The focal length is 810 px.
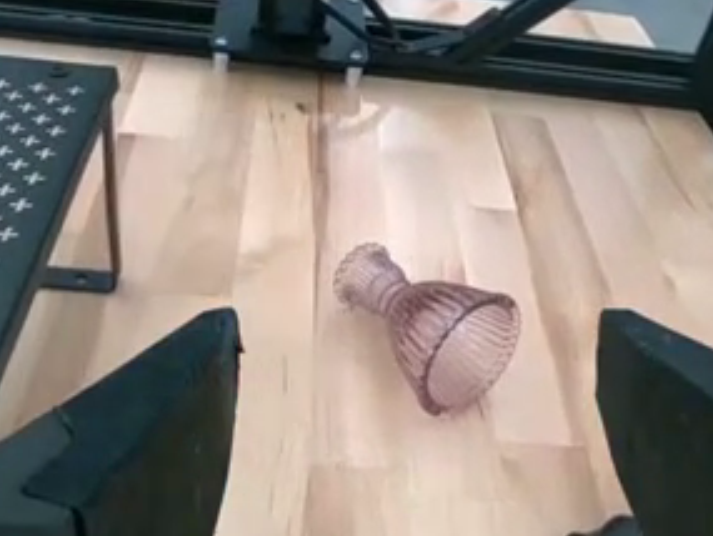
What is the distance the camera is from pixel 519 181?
0.575 meters

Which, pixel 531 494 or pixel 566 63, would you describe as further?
pixel 566 63

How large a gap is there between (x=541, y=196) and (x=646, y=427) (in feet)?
1.600

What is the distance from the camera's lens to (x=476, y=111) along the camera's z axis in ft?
2.091

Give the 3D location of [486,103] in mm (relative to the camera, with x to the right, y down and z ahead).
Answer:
(105, -134, 650)

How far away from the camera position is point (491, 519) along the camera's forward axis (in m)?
0.376

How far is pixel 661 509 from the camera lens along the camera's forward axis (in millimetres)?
91

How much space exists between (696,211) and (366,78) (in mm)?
272

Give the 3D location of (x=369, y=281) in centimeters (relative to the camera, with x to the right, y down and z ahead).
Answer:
(0.7, 0.7, 43.7)

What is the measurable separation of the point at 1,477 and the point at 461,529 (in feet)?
1.086

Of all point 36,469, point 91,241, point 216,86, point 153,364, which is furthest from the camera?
point 216,86

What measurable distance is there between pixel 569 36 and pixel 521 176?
221 mm

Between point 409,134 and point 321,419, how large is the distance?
10.66 inches

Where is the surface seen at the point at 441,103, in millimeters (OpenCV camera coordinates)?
(68, -131, 640)

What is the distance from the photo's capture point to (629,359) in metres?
0.096

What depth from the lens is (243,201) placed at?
1.691 feet

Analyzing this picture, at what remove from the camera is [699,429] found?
0.083 meters

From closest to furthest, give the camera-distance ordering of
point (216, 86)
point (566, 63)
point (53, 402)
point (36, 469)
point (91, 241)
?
point (36, 469) < point (53, 402) < point (91, 241) < point (216, 86) < point (566, 63)

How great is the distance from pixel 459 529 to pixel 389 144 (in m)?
0.301

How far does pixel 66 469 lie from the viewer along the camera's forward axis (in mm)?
64

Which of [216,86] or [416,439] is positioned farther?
[216,86]

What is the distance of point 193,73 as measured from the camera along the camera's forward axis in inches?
24.41

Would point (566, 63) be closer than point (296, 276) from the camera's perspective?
No
